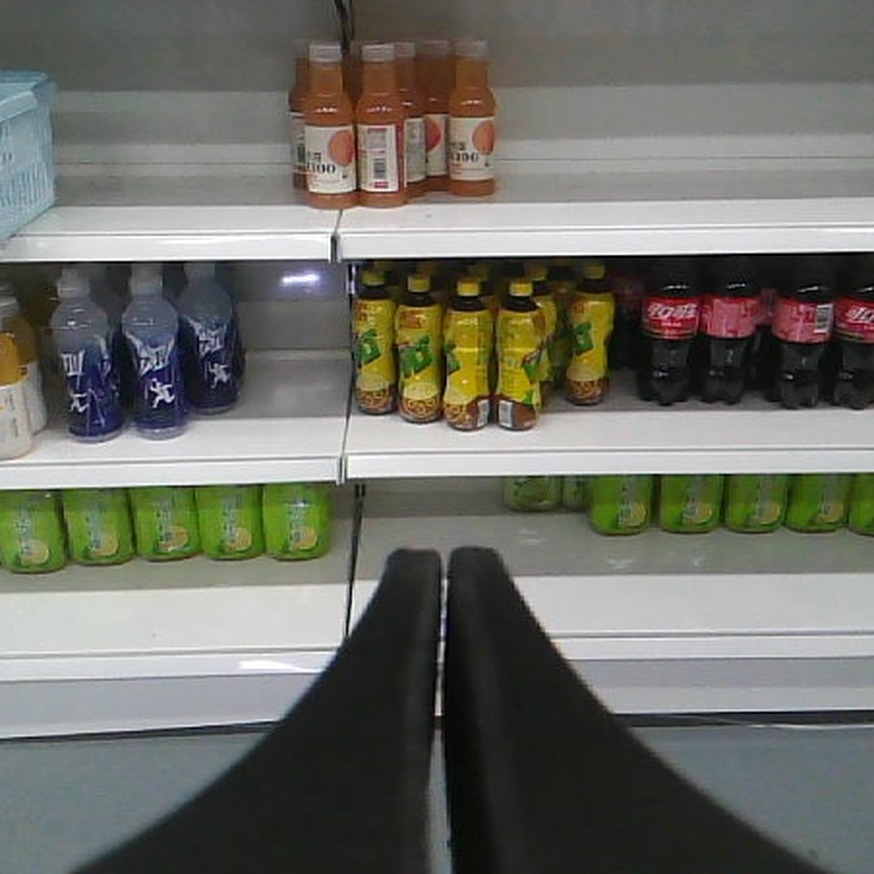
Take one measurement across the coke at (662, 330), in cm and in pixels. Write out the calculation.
Physical size ≈ 6.3 cm
Edge pixels: (640, 328), (694, 333)
Size in pixels = √((694 − 640)² + (333 − 328)²) = 54 px
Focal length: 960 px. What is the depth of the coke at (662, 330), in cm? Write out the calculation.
Depth = focal length × physical size / size in pixels = 960 × 6.3 / 54 = 112.0 cm
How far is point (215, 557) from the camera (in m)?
1.26
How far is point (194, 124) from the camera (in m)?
1.41
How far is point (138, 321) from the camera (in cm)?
108.1
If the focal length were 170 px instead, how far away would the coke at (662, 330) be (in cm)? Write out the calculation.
Depth = focal length × physical size / size in pixels = 170 × 6.3 / 54 = 19.8 cm
